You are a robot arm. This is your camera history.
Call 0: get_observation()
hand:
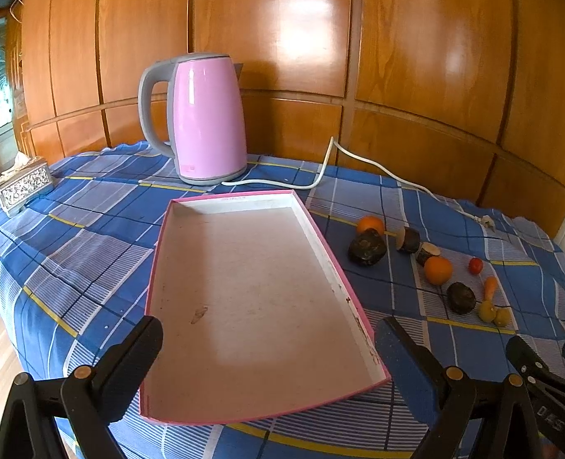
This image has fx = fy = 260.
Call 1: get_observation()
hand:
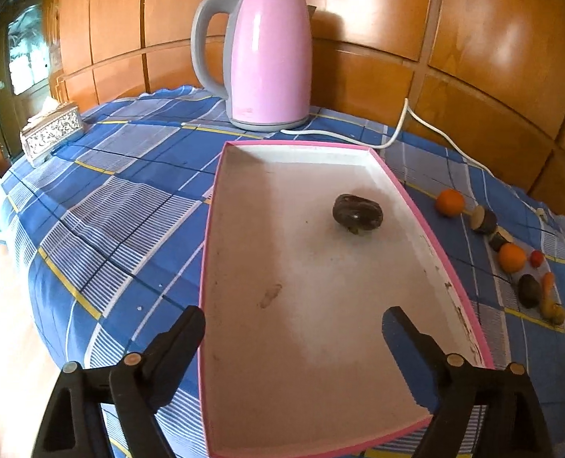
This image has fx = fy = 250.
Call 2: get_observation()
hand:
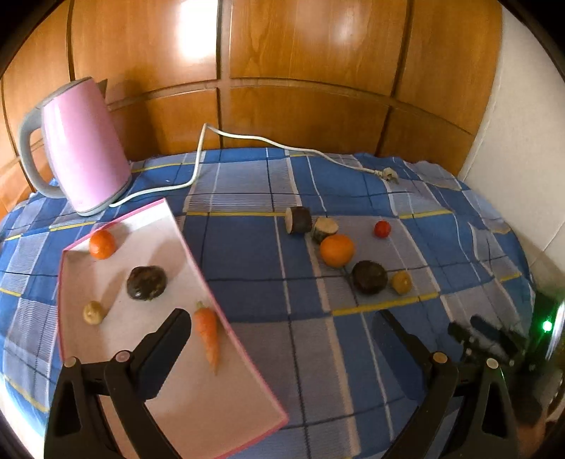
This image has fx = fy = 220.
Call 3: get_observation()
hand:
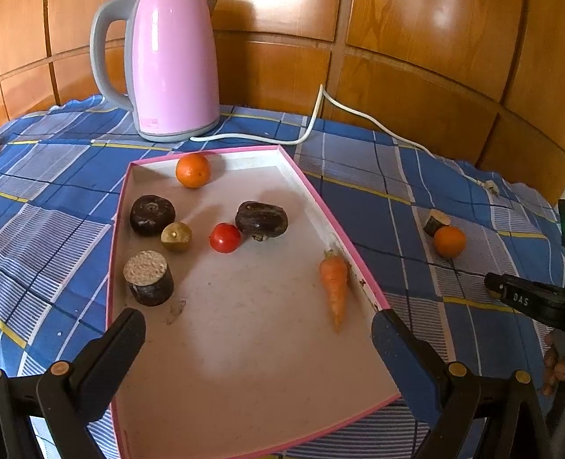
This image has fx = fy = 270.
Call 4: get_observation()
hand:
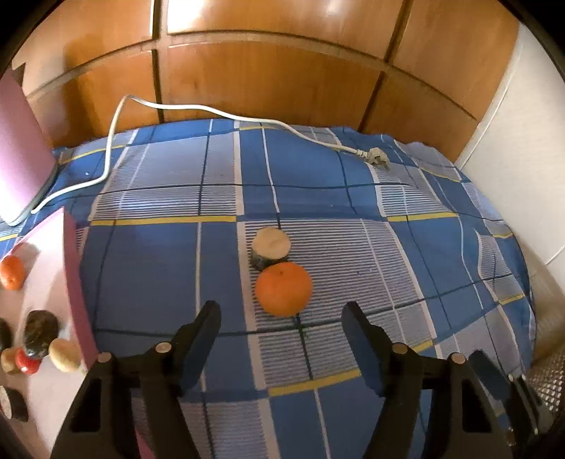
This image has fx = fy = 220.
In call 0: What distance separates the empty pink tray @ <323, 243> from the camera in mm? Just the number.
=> 288
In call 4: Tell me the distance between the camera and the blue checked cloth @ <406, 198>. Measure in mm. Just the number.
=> 249
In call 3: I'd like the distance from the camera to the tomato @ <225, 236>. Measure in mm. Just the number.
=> 220
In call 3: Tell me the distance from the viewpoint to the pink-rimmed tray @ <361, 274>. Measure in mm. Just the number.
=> 206
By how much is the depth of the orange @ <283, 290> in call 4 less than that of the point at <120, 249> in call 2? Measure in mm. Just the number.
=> 96
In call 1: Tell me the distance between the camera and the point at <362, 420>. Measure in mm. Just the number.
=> 112
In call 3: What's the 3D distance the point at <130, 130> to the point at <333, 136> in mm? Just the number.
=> 359
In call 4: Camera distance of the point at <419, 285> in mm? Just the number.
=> 200
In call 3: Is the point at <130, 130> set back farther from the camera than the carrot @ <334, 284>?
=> yes
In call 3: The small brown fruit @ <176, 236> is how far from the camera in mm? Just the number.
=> 212
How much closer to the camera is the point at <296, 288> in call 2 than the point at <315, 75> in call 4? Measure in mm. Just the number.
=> 42
